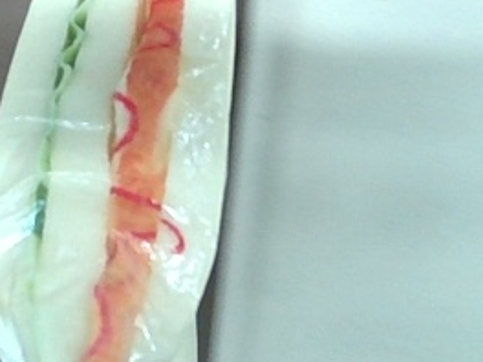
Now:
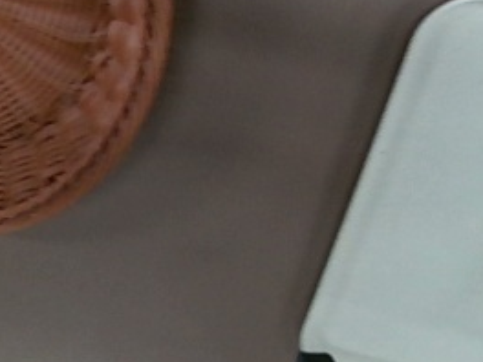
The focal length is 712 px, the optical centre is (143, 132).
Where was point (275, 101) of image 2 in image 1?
hidden
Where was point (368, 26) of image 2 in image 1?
out of view
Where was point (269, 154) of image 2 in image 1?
hidden
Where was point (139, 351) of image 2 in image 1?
out of view
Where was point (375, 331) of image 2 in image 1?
out of view
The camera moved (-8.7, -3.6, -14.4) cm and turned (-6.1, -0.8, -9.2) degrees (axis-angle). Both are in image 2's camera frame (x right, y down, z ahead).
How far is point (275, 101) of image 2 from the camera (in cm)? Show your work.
In image 1: hidden, so can't triangulate
Estimated depth ≈ 42.3 cm
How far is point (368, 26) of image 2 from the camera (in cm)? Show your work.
In image 1: out of view, so can't triangulate
Estimated depth ≈ 39.9 cm
